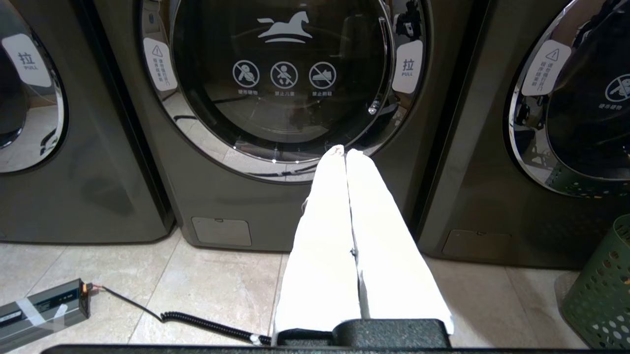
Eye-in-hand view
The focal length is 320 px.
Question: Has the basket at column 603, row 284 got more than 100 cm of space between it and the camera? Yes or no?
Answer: no

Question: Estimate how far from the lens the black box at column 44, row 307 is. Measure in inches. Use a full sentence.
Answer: The black box at column 44, row 307 appears at a camera distance of 31.9 in.

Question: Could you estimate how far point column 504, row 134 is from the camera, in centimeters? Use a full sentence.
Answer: The range from the camera to point column 504, row 134 is 67.8 cm.

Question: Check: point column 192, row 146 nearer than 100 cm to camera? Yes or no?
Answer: yes

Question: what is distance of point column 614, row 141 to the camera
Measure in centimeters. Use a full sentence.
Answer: From the lens, point column 614, row 141 is about 66.8 cm away.

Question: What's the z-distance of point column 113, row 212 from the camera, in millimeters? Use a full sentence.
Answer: Point column 113, row 212 appears at a camera distance of 904 mm.

